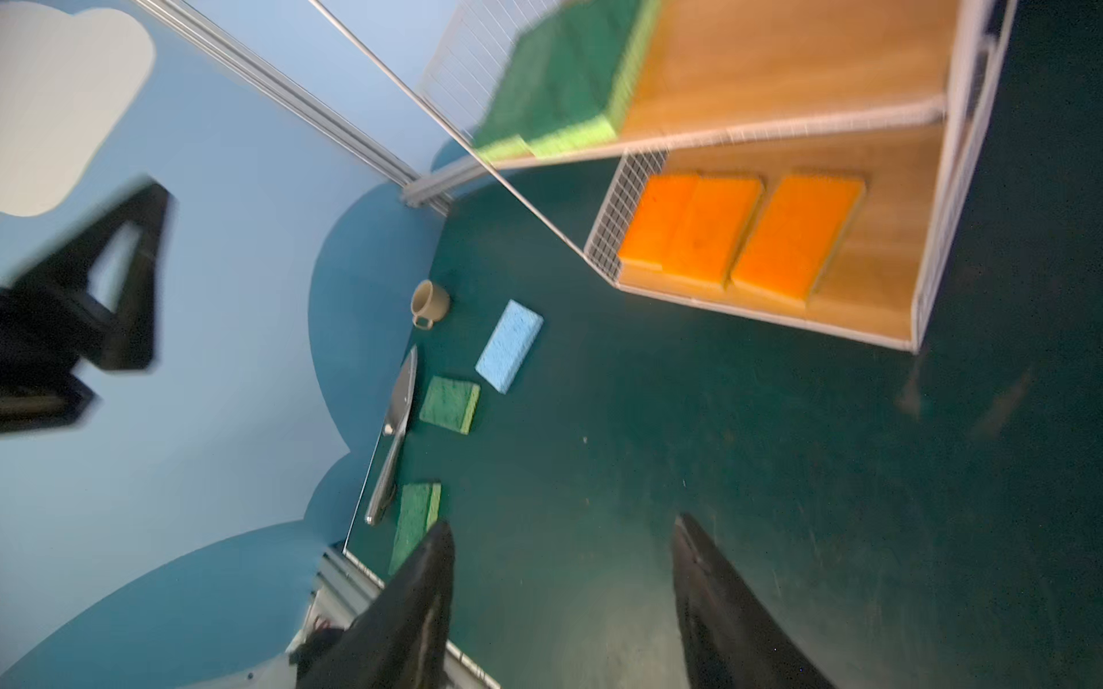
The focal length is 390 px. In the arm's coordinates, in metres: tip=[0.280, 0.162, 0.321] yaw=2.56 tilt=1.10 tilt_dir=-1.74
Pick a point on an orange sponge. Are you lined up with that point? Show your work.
Orange sponge: at (813, 202)
Where the gripper would land if lowered straight down: (795, 550)
Error right in the picture: about 0.090 m
Error up in the picture: about 0.272 m
Picture right, in the arm's axes = (cos(yaw), sin(yaw)) = (cos(2.56), sin(2.56)) = (-0.836, 0.549)
Picture up, in the arm's axes = (-sin(yaw), cos(yaw)) = (-0.549, -0.836)
Move = error right * picture right + error up * picture up = 0.090 * (-0.836, 0.549) + 0.272 * (-0.549, -0.836) = (-0.225, -0.178) m
Target = tip + move = (0.280, 0.162) + (-0.225, -0.178) = (0.055, -0.016) m
Length of the move = sqrt((-0.225)^2 + (-0.178)^2) = 0.287 m
Lined up (within 0.02 m)? 0.287 >= 0.02, so no
